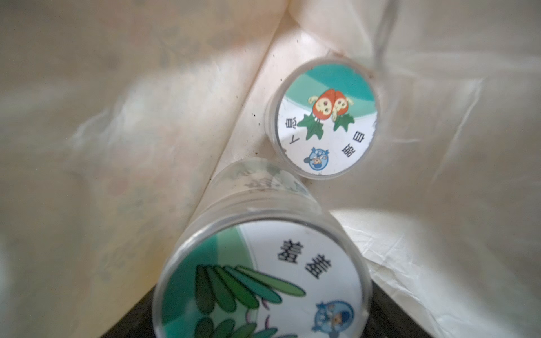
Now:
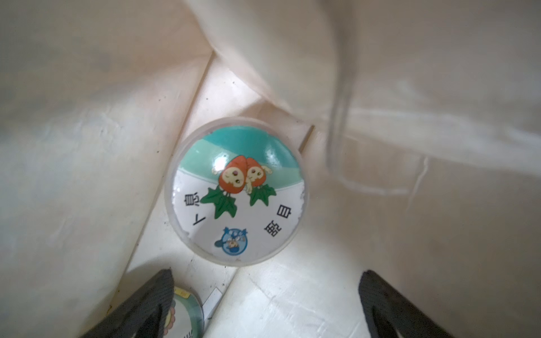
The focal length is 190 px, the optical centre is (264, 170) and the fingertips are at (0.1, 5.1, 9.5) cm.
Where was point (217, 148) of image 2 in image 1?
[314, 82]
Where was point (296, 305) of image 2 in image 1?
[346, 227]
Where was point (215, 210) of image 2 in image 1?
[307, 133]
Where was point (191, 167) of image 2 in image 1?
[293, 97]
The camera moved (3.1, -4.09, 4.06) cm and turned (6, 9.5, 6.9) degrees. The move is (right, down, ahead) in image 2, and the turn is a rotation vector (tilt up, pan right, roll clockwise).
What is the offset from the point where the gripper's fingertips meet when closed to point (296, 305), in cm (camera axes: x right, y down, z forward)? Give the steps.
In image 1: (346, 227)
Lens distortion: small, but non-square pixels can throw off triangulation
Depth by eye ≈ 16.5 cm
Right of the camera ≈ 2.8 cm
Down from the camera ≈ 11.0 cm
From the fingertips = (right, down, depth) − fingertips = (2.8, 11.0, 16.5) − (0.1, 5.1, 9.5) = (2.7, 5.9, 7.0) cm
Between the fingers? no
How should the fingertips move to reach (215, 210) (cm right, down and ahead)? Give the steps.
In image 1: (307, 133)
Lens distortion: small, but non-square pixels can throw off triangulation
Depth by eye ≈ 11.6 cm
Right of the camera = (x − centre x) × depth / focal length = (215 − 264) × 11.6 / 190 = -3.0 cm
Down from the camera = (y − centre y) × depth / focal length = (210 − 170) × 11.6 / 190 = 2.4 cm
From the fingertips = (right, down, depth) − fingertips = (-3.0, 2.4, 11.6) − (0.1, 5.1, 9.5) = (-3.1, -2.7, 2.1) cm
Between the fingers? no
